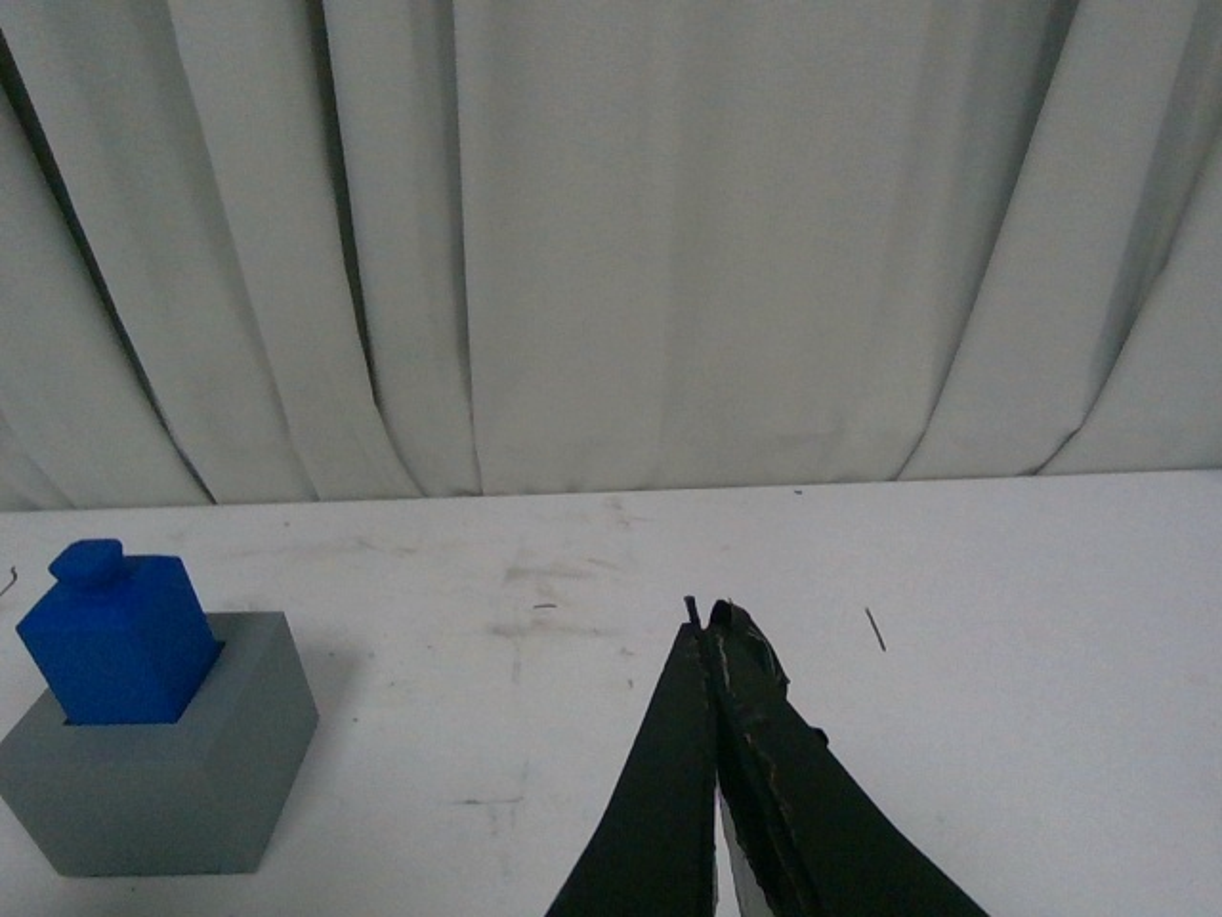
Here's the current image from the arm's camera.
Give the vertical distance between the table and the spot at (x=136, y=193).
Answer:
about 24.7 centimeters
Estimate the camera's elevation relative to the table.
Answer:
about 33.8 centimeters
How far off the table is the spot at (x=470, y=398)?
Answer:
about 9.7 centimeters
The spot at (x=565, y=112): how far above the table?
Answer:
about 28.6 centimeters
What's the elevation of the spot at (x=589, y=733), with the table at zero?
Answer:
about 0.0 centimeters
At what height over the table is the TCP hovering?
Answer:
about 26.7 centimeters
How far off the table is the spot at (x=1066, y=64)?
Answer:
about 30.9 centimeters
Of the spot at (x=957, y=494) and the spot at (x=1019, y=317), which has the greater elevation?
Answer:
the spot at (x=1019, y=317)
